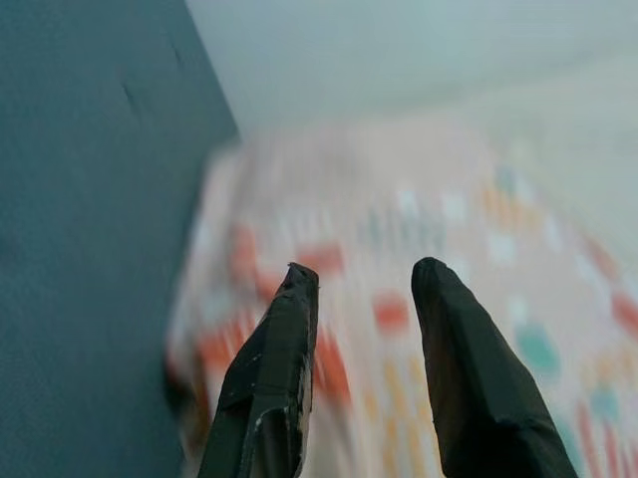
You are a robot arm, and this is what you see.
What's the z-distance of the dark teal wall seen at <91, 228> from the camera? 19.6 centimetres
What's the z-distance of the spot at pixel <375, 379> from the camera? 19.4 centimetres
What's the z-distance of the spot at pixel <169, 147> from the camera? 32.5 centimetres
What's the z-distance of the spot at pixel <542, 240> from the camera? 26.6 centimetres
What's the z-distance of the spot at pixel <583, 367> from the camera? 20.1 centimetres
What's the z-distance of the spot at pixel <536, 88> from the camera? 76.4 centimetres
